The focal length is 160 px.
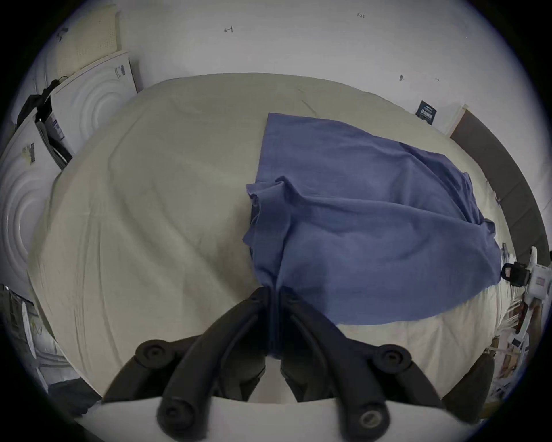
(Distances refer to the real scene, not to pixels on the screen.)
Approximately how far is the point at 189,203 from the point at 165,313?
4.37 inches

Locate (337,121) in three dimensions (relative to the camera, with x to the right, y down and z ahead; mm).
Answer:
(117, -192, 259)

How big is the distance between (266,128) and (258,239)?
0.615 ft

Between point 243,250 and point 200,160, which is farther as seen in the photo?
point 200,160

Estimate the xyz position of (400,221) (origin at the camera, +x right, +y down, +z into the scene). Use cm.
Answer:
(15.7, 0.0, 16.9)

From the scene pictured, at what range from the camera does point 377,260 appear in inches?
6.12

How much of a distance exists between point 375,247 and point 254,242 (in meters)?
0.132

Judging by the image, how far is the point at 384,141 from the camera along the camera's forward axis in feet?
0.820

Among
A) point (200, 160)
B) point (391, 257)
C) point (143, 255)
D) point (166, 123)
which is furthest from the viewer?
point (166, 123)

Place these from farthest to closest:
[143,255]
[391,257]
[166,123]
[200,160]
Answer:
[166,123]
[200,160]
[391,257]
[143,255]

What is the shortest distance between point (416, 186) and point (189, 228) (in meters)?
0.327

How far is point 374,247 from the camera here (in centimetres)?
16.1

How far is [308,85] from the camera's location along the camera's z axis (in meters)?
0.454

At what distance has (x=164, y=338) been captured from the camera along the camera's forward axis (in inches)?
3.61

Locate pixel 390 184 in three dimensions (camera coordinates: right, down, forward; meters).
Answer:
(0.170, -0.055, 0.201)

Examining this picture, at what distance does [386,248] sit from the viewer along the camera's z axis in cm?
16.3

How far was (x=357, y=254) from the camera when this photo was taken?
15.4 centimetres

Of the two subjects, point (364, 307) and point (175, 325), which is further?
point (364, 307)

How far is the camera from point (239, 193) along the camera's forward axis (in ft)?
0.544

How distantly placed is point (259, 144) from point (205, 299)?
19.9 cm

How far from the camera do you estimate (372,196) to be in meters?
0.187

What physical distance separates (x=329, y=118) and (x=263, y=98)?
6.47 inches

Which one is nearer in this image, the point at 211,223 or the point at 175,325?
the point at 175,325
